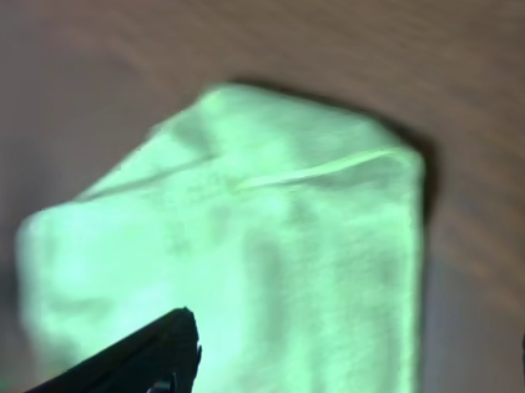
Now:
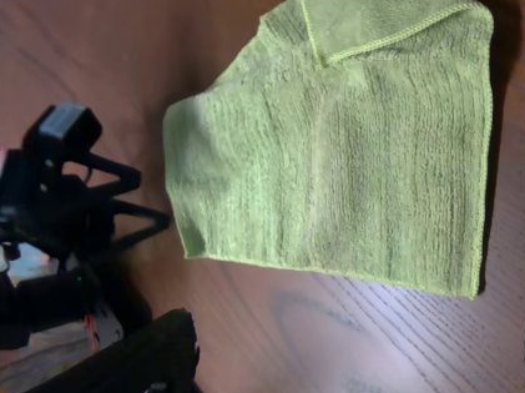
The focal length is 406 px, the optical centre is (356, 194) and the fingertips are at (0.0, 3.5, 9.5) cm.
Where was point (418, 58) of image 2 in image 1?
[342, 191]
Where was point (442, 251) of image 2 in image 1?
[373, 386]
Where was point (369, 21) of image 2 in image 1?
[291, 150]
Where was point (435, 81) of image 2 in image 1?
[361, 215]
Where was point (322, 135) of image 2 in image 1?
[236, 260]
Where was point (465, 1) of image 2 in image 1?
[393, 144]
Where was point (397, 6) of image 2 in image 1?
[320, 137]
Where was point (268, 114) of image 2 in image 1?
[170, 232]
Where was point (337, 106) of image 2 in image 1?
[253, 231]
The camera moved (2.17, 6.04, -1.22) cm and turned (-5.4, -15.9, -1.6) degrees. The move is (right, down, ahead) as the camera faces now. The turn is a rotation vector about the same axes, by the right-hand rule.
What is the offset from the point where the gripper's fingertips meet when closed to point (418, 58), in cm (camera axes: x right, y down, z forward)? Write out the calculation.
In image 1: (342, 191)
Lens distortion: small
Without the rotation = (342, 191) rotated by (5.4, 15.9, 1.6) degrees = (458, 153)
Shift in y = 153 − 58 = 95 px
Pixels from centre = 153 − 194 = -41 px
Depth = (focal length × move down − pixels from centre × move ahead) / shift = (406 × 6.04 − (-41) × (-1.22)) / 95 = (2452.24 − 50.02) / 95 = 2402.22 / 95 = 25.3 cm
Right of the camera = (x − centre x) × depth / focal length = (418 − 356) × 25.3 / 406 = 3.9 cm
Down from the camera = (y − centre y) × depth / focal length = (58 − 194) × 25.3 / 406 = -8.5 cm
Offset = (right, down, depth) − fingertips = (3.9, -8.5, 25.3) − (0.0, 3.5, 9.5) = (3.9, -12.0, 15.8) cm
Between the fingers? no
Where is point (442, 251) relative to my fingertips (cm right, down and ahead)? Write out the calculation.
In image 1: (373, 386)
Lens distortion: small
Without the rotation = (373, 386) rotated by (5.4, 15.9, 1.6) degrees = (482, 351)
Shift in y = 351 − 251 = 100 px
Pixels from centre = 351 − 194 = 157 px
Depth = (focal length × move down − pixels from centre × move ahead) / shift = (406 × 6.04 − 157 × (-1.22)) / 100 = (2452.24 − (-191.54)) / 100 = 2643.78 / 100 = 26.4 cm
Right of the camera = (x − centre x) × depth / focal length = (442 − 356) × 26.4 / 406 = 5.6 cm
Down from the camera = (y − centre y) × depth / focal length = (251 − 194) × 26.4 / 406 = 3.7 cm
Offset = (right, down, depth) − fingertips = (5.6, 3.7, 26.4) − (0.0, 3.5, 9.5) = (5.6, 0.2, 16.9) cm
Between the fingers? no
